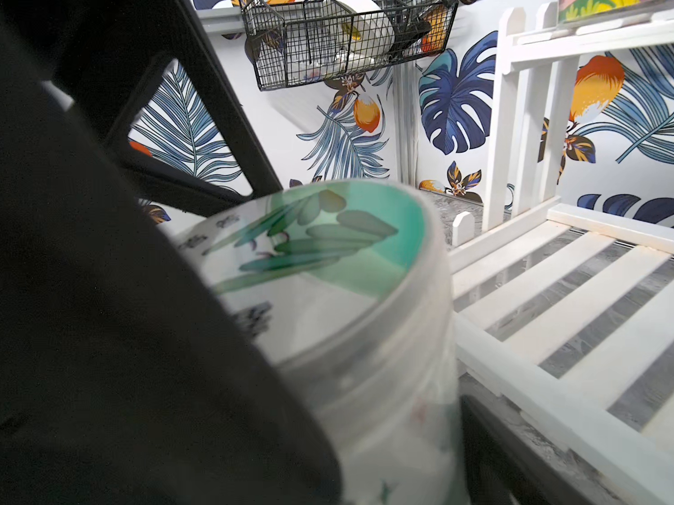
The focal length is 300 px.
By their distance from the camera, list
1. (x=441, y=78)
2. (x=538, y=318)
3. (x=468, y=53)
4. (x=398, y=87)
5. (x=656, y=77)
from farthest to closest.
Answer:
(x=398, y=87), (x=441, y=78), (x=468, y=53), (x=656, y=77), (x=538, y=318)

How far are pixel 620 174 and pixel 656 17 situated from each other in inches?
16.97

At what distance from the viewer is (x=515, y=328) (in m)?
0.201

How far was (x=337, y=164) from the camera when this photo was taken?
71.2cm

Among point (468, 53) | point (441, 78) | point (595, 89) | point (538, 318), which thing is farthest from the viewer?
point (441, 78)

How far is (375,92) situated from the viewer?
702mm

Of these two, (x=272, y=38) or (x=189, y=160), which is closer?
(x=272, y=38)

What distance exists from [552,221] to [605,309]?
0.127 meters

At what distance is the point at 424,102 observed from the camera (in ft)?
2.337

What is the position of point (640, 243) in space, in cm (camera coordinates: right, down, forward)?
(24.0, -0.7, 25.3)

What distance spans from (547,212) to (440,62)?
0.479 metres

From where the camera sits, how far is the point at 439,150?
729 millimetres

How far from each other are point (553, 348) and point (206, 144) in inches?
22.57

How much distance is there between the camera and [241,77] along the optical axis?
542 mm

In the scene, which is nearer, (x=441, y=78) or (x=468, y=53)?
(x=468, y=53)

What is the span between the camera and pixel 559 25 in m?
0.200

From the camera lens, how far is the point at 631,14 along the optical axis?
0.175 metres

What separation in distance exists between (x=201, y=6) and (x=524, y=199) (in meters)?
0.548

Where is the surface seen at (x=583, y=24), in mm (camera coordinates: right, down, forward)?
(153, -133, 192)

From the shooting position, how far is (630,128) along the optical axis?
0.457 m

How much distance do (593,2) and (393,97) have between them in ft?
1.939

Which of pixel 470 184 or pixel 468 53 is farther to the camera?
pixel 470 184

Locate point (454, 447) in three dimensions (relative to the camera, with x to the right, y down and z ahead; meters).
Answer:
(0.029, 0.046, 0.079)
